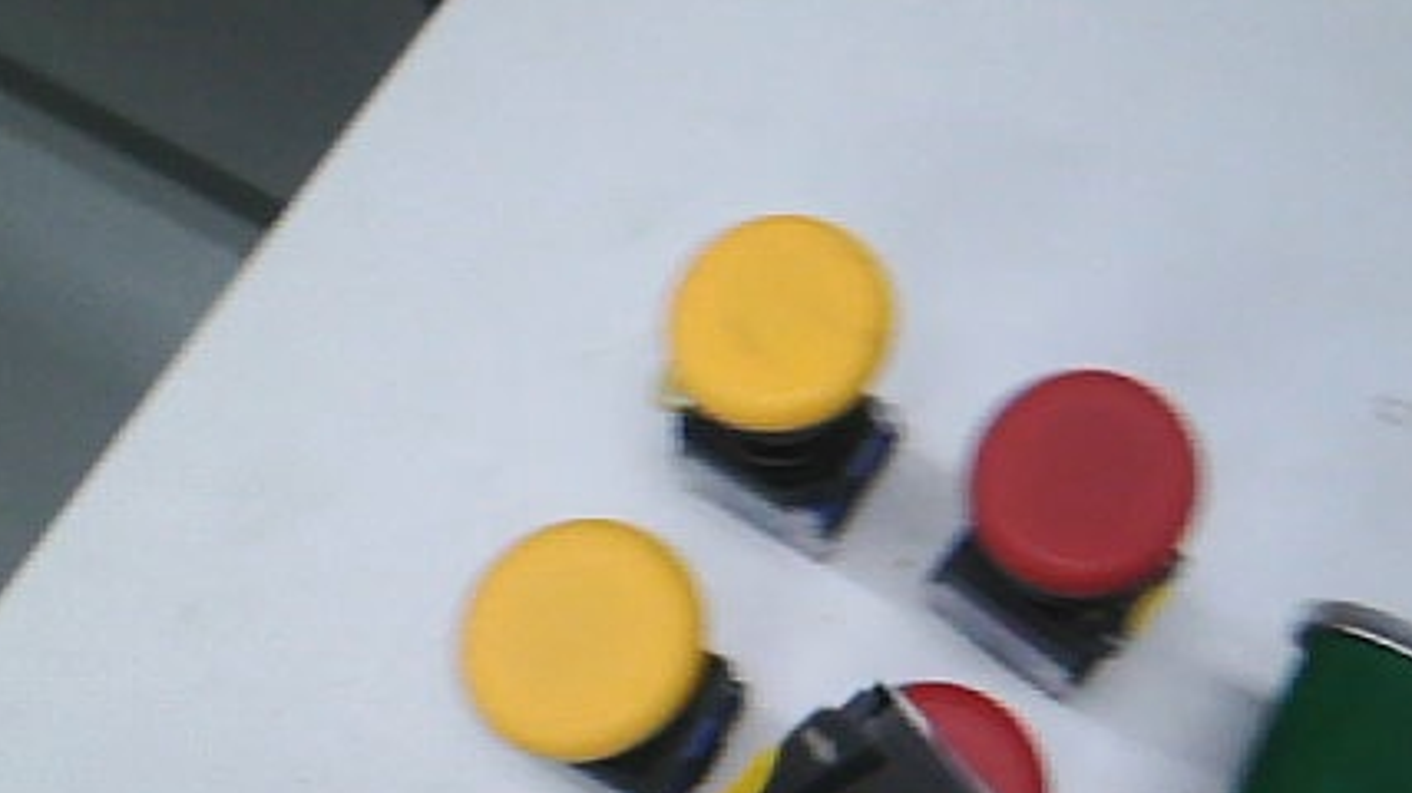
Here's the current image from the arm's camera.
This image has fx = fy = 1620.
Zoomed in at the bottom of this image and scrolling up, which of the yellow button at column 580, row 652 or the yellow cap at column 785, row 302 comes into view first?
the yellow button
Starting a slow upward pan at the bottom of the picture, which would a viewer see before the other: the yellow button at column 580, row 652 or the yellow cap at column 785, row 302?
the yellow button
